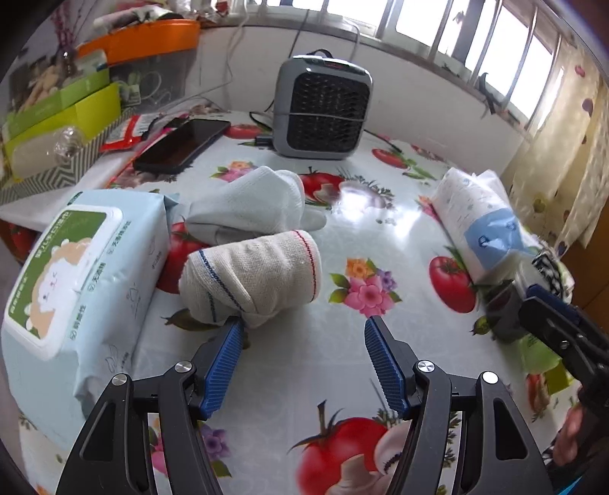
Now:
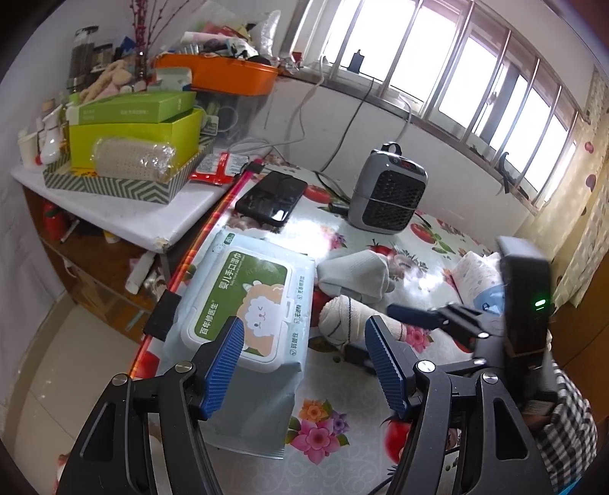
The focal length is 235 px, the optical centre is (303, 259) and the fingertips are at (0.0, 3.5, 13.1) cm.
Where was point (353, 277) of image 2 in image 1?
[231, 207]
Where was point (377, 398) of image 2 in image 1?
[282, 407]
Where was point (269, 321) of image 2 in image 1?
[57, 291]
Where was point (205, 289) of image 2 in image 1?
[28, 262]
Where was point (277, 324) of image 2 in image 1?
[63, 294]
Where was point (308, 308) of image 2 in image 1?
[121, 266]
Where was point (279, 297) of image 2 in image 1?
[80, 256]
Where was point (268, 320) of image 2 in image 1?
[57, 289]
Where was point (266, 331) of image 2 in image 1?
[51, 304]
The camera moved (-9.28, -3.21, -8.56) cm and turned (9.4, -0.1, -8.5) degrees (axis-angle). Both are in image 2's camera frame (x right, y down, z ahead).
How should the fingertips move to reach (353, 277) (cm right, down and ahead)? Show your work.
Match in image 1: (231, 207)
Lens distortion: small
With the camera's turn undone = (231, 207) rotated by (-9.4, 0.1, 8.5) degrees = (239, 237)
Disparity in x = 239 - 353 = -114 px
Pixels from centre = 239 - 303 = -64 px
Depth = (focal length × move right - pixels from centre × move ahead) / disparity = (235 × (-9.28) - (-64) × (-8.56)) / (-114) = (-2180.8 - 547.84) / (-114) = -2728.64 / (-114) = 23.9 cm
Right of the camera = (x - centre x) × depth / focal length = (353 - 303) × 23.9 / 235 = 5.1 cm
Down from the camera = (y - centre y) × depth / focal length = (277 - 259) × 23.9 / 235 = 1.8 cm
From the fingertips = (right, down, depth) - fingertips = (5.1, 1.8, 23.9) - (0.0, 3.5, 13.1) = (5.1, -1.7, 10.8) cm
Between the fingers? no
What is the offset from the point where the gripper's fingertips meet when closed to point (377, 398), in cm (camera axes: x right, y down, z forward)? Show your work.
Match in image 1: (282, 407)
Lens distortion: too large to triangulate
Depth ≈ 18.2 cm
Right of the camera ≈ 6.8 cm
Down from the camera ≈ 12.9 cm
From the fingertips = (right, down, depth) - fingertips = (6.8, 12.9, 18.2) - (0.0, 3.5, 13.1) = (6.8, 9.4, 5.1) cm
Between the fingers? no
